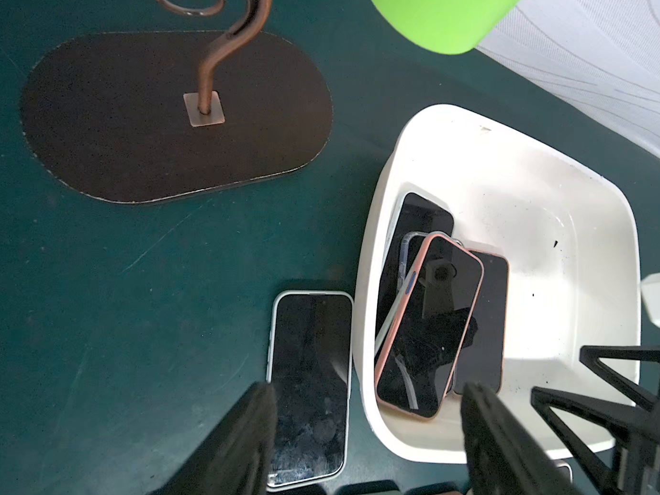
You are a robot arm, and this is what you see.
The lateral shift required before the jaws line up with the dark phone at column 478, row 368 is twelve centimetres right.
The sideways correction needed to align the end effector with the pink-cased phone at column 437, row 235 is six centimetres right.
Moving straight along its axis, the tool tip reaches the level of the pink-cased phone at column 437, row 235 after twenty centimetres.
